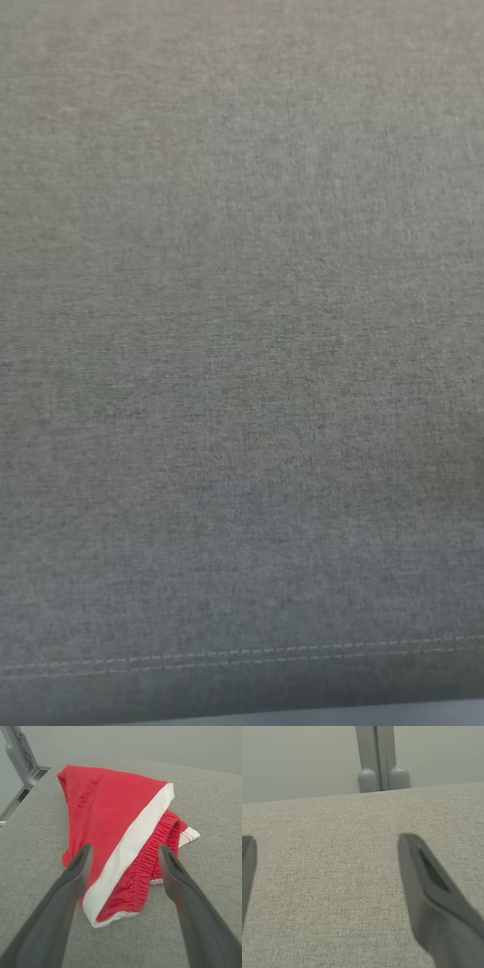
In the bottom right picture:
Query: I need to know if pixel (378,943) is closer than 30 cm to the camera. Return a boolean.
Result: true
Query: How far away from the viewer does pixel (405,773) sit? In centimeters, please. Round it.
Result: around 75 cm
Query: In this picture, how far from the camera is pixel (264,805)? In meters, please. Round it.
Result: around 0.43 m
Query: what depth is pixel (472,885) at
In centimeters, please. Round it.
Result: around 27 cm
